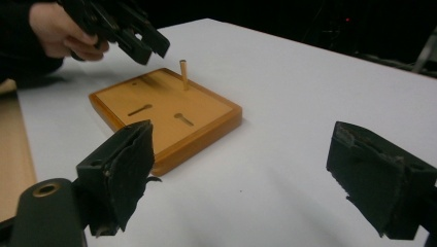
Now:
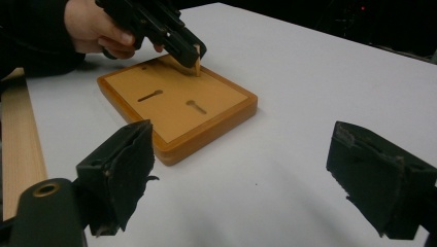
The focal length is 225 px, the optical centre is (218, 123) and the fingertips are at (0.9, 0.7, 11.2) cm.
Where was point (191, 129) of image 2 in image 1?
[179, 141]
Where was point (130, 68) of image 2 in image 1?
[120, 84]
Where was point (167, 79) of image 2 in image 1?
[156, 94]
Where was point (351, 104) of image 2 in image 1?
[333, 112]
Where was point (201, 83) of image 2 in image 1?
[188, 97]
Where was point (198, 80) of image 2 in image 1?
[185, 94]
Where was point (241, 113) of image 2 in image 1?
[227, 124]
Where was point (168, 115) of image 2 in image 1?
[157, 128]
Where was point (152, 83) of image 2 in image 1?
[141, 98]
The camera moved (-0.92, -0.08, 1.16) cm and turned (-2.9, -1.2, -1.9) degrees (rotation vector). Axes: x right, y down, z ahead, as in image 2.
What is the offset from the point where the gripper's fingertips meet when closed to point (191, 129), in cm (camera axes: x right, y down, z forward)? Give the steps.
In image 1: (179, 141)
Lens distortion: small
Corrected for the turn = (179, 141) rotated by (2.9, 1.2, 1.9) degrees = (184, 128)
Disparity in x = 184 - 191 = -7 px, too small to triangulate
Estimated depth: about 20.6 cm
Right of the camera = (x - centre x) * depth / focal length = (191 - 218) * 20.6 / 225 = -2.5 cm
Down from the camera = (y - centre y) * depth / focal length = (129 - 123) * 20.6 / 225 = 0.5 cm
From the fingertips = (right, down, depth) - fingertips = (-2.5, 0.5, 20.6) - (0.9, 0.7, 11.2) = (-3.4, -0.2, 9.4) cm
Between the fingers? no
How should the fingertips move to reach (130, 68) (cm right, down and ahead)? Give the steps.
In image 1: (120, 84)
Lens distortion: small
Corrected for the turn = (120, 84) rotated by (2.9, 1.2, 1.9) degrees = (126, 69)
Disparity in x = 126 - 130 = -4 px, too small to triangulate
Estimated depth: about 30.2 cm
Right of the camera = (x - centre x) * depth / focal length = (130 - 218) * 30.2 / 225 = -11.8 cm
Down from the camera = (y - centre y) * depth / focal length = (68 - 123) * 30.2 / 225 = -7.4 cm
From the fingertips = (right, down, depth) - fingertips = (-11.8, -7.4, 30.2) - (0.9, 0.7, 11.2) = (-12.7, -8.1, 19.0) cm
Between the fingers? no
